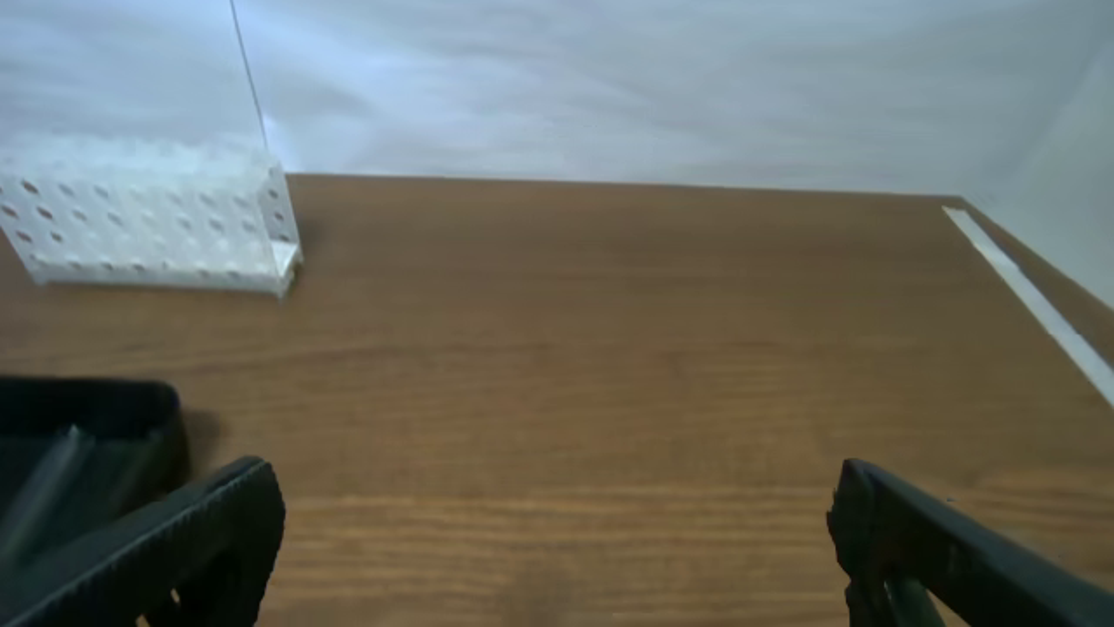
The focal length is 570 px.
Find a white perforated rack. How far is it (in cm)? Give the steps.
Location: (133, 211)
Edge pixels: (146, 283), (153, 142)
Apparent span = √((153 − 146)² + (283 − 142)²) = 141 px
Real span ≈ 10.4 cm
Depth = focal length × real span ÷ apparent span = 570 × 10.4 ÷ 141 = 42.0 cm
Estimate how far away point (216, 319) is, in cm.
40.2
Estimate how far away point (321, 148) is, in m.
0.564
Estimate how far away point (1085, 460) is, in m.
0.363
